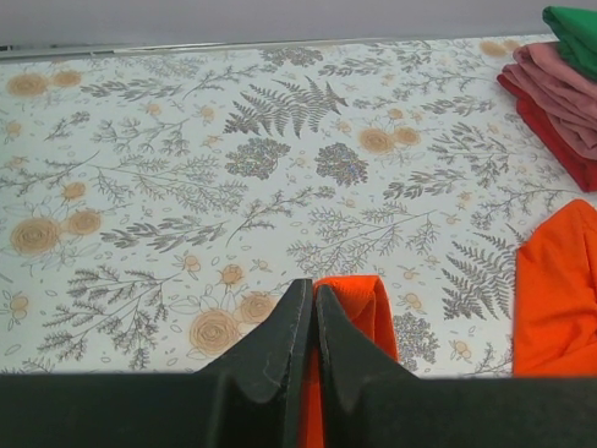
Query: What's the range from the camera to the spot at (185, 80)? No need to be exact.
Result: 57 cm
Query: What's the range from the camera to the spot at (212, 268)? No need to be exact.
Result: 43 cm
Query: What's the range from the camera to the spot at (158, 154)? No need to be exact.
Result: 50 cm
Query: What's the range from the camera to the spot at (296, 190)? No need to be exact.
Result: 49 cm
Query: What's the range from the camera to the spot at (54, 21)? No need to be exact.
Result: 57 cm
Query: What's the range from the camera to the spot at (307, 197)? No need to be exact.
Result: 49 cm
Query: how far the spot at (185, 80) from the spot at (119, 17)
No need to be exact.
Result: 12 cm
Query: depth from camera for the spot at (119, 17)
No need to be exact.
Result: 59 cm
